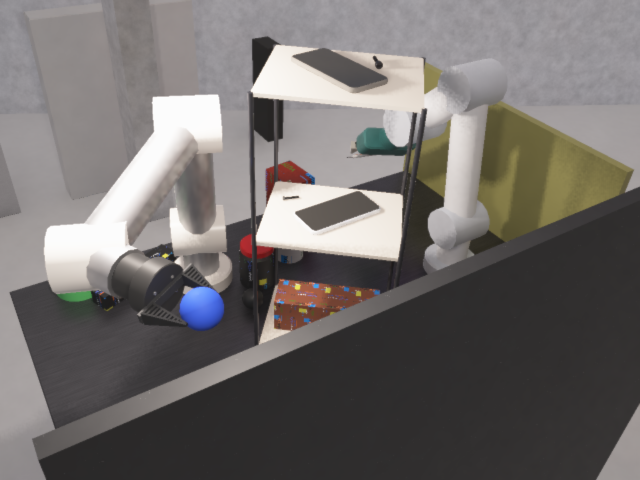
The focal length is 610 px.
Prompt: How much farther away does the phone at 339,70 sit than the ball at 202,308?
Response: 121mm.

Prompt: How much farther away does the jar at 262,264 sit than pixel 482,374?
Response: 471mm.

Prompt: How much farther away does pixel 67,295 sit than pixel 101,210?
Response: 346mm.

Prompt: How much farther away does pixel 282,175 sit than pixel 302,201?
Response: 280mm.

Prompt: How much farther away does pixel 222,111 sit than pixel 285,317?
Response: 2647mm.

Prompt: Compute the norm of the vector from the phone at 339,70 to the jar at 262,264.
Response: 478mm.

